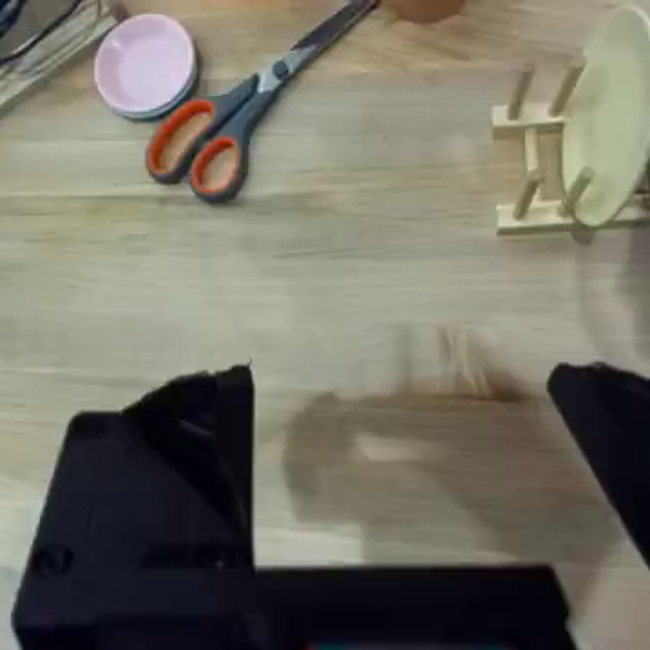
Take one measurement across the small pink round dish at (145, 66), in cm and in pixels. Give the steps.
Actual size ≈ 8.2 cm
Opposite edges: (101, 98), (191, 34)
Size in the image = √((191 - 101)² + (98 - 34)²) = 110 px
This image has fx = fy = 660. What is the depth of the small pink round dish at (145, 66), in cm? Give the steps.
Depth = focal length × actual size / size in the image = 660 × 8.2 / 110 = 49.2 cm
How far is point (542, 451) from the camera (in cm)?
39.9
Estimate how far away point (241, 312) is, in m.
0.458
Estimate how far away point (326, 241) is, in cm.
45.4
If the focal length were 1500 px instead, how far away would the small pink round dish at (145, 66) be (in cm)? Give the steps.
Depth = focal length × actual size / size in the image = 1500 × 8.2 / 110 = 111.8 cm
